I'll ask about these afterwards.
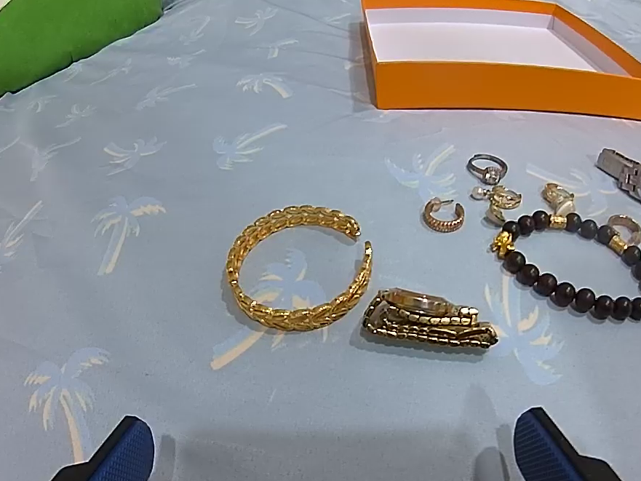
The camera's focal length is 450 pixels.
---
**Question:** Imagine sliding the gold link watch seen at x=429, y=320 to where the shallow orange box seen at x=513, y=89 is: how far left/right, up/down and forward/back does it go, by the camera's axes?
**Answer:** 8.0 cm to the right, 13.1 cm up and 9.8 cm forward

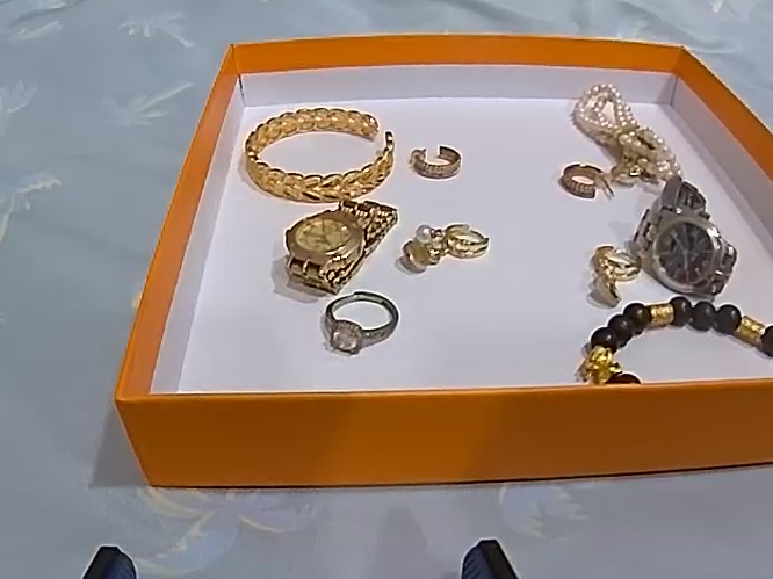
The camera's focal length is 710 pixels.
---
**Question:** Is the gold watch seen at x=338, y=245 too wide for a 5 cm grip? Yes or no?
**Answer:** no

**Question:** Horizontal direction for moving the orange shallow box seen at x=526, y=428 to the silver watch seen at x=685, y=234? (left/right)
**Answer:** right

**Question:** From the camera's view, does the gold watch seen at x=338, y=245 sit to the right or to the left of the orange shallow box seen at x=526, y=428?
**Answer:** left

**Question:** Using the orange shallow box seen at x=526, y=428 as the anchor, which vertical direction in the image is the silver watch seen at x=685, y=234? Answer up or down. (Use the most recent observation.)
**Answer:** up

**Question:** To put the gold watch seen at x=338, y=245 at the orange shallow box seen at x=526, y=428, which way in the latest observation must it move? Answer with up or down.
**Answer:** down

